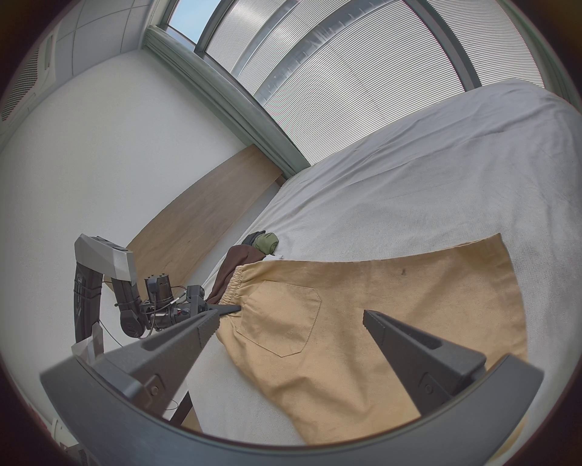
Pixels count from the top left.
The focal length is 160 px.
I'd like the distance from the camera to the point at [240, 245]. In mm, please. Answer in JSON. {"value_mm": 621}
Please identify which of the point at [158, 144] and the point at [270, 146] is nearest the camera. Answer in JSON. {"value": "point at [158, 144]"}
Please determine how far apart the point at [158, 144] and the point at [270, 146] are. In mm, please. Answer in JSON. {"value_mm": 883}
